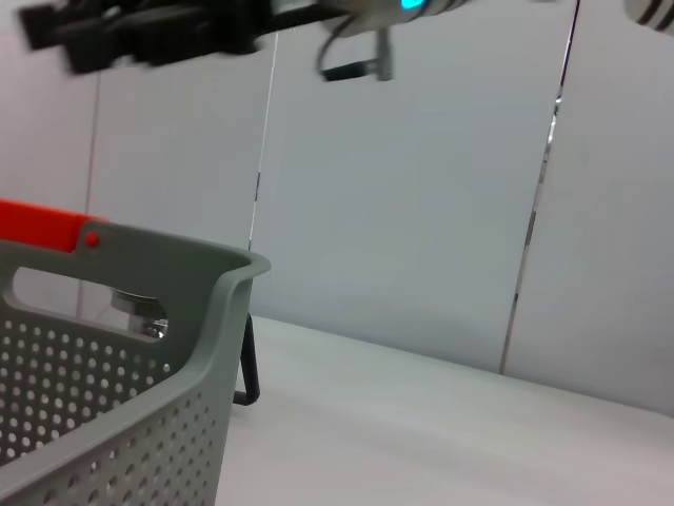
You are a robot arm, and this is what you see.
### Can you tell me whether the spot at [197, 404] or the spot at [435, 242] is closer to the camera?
the spot at [197, 404]

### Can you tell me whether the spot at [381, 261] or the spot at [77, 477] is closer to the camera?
the spot at [77, 477]

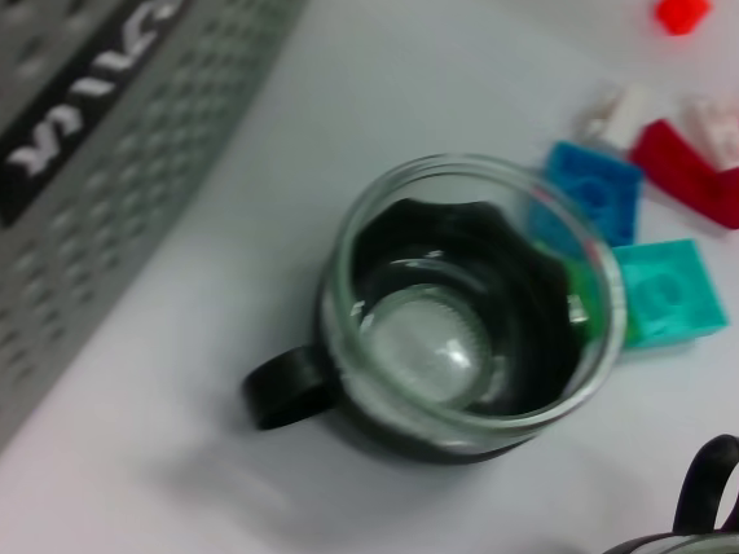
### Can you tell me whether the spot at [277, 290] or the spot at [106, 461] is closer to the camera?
the spot at [106, 461]

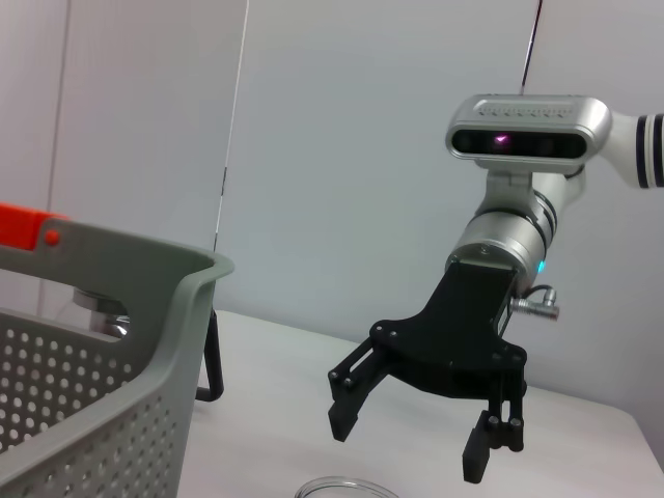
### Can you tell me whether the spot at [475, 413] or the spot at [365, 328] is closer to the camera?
the spot at [475, 413]

